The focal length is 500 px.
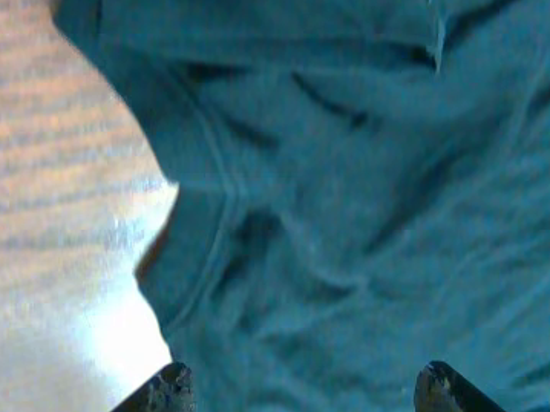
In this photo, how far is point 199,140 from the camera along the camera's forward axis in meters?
0.203

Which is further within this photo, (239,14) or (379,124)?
(379,124)

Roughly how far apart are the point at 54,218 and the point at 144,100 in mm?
58

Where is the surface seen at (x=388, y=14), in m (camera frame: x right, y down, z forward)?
(0.048, -0.080, 0.206)

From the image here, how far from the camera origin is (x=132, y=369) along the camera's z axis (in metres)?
0.223

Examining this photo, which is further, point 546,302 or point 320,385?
point 546,302

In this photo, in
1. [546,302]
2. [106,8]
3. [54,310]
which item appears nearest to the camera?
[106,8]

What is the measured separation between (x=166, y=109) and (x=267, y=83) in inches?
1.63

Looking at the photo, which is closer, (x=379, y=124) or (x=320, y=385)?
(x=379, y=124)

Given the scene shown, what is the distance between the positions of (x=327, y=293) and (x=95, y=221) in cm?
10.7

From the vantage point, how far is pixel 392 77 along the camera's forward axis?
21.3 centimetres

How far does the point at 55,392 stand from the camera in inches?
8.57

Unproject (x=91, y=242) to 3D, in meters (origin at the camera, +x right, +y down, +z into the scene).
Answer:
(-0.073, 0.015, 0.205)

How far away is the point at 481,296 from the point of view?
10.09 inches

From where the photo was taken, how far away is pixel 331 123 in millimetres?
213

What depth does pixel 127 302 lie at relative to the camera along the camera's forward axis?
214mm

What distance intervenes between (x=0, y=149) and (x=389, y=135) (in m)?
0.155

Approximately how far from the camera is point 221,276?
0.220 metres

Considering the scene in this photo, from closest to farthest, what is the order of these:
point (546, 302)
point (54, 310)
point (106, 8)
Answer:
point (106, 8), point (54, 310), point (546, 302)

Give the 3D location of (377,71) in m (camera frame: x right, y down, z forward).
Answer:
(0.044, -0.058, 0.211)

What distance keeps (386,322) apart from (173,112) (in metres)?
0.143

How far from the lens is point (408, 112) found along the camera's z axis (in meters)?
0.219
